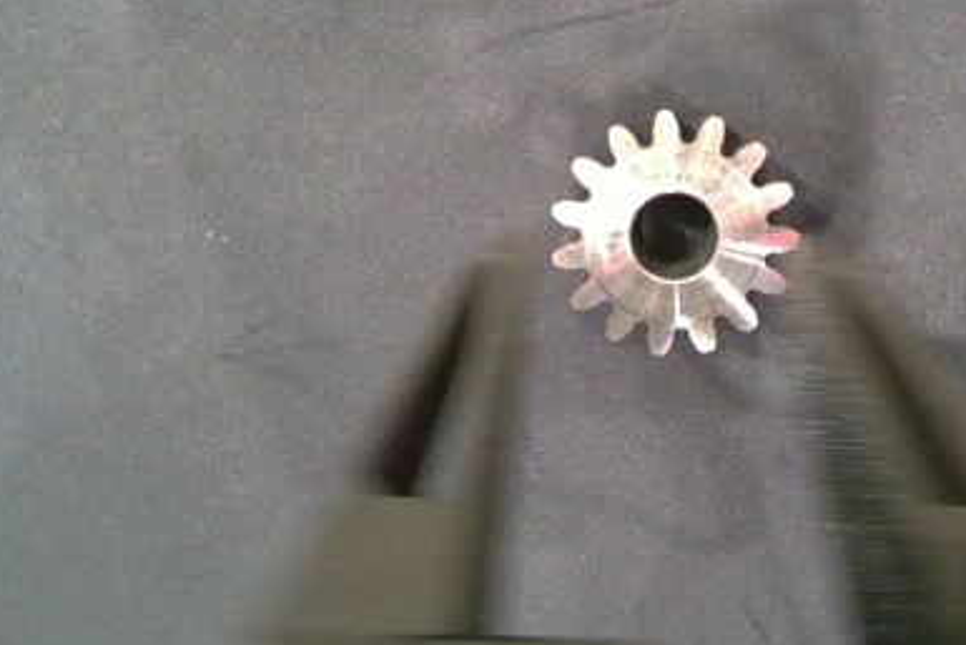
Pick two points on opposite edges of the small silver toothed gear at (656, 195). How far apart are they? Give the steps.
Physical span ≈ 3.7 cm
Opposite edges: (623, 128), (716, 314)
Span in the image = √((716 - 623)² + (314 - 128)²) = 208 px
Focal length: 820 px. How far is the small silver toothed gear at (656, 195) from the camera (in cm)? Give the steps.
Distance from the camera = focal length · physical span / span in the image = 820 · 3.7 / 208 = 14.6 cm
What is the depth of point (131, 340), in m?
0.176
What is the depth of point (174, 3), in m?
0.160
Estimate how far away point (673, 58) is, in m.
0.156
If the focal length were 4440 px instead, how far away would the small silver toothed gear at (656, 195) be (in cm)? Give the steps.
Distance from the camera = focal length · physical span / span in the image = 4440 · 3.7 / 208 = 79.0 cm
